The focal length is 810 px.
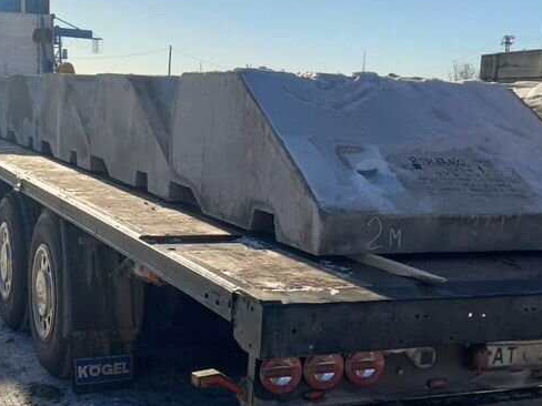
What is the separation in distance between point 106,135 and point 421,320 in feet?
11.3

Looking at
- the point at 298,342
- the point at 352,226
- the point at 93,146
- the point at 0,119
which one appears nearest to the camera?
the point at 298,342

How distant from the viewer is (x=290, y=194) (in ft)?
11.0

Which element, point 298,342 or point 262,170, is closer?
point 298,342

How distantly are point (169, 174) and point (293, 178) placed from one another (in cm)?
141

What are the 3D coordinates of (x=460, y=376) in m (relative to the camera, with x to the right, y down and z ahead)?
(0.70, 0.65, 2.99)

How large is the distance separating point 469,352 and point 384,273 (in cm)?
42

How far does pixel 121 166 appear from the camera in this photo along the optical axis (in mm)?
5381

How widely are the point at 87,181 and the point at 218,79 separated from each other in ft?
6.34

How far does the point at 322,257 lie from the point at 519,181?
1.08 metres

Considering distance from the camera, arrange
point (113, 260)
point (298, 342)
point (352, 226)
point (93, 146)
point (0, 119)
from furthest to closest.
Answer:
point (0, 119)
point (93, 146)
point (113, 260)
point (352, 226)
point (298, 342)

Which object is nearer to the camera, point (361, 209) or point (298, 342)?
point (298, 342)

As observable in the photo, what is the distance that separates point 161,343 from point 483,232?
9.32ft

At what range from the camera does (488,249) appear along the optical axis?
350 cm

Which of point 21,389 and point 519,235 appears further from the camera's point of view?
point 21,389

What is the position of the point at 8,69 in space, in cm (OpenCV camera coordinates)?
(-385, -196, 1189)

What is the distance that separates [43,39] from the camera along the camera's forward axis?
1189cm

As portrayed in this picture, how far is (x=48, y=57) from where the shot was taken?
39.3ft

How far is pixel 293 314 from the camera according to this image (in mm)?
2522

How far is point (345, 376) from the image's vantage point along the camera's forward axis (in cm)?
282

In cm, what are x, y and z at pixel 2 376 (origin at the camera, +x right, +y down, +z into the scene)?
(-183, 119, 548)

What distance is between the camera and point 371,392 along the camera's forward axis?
9.46ft

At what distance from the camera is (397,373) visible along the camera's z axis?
2.91 m
